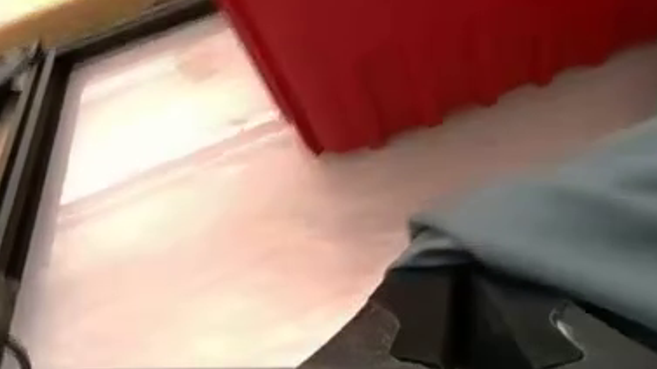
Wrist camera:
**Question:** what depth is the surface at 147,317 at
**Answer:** 0.286 metres

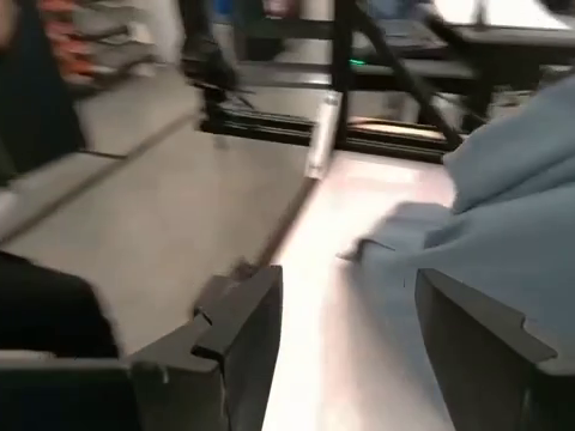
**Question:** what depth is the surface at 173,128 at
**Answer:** 2.909 metres

